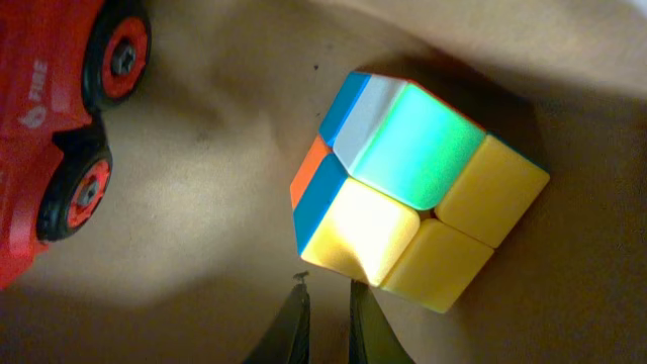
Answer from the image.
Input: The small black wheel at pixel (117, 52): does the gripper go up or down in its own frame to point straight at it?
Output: Go up.
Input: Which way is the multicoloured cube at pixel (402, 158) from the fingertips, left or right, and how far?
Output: Roughly 21 mm right.
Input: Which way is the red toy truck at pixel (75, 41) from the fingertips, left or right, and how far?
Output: Roughly 53 mm left.
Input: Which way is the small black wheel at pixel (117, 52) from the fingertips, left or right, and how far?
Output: Roughly 52 mm left.
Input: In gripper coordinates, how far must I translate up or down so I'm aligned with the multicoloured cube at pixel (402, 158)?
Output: Go 41 mm up.
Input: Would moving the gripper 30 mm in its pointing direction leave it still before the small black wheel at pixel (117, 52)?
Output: No.
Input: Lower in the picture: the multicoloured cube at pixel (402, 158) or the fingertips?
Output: The fingertips are lower in the picture.
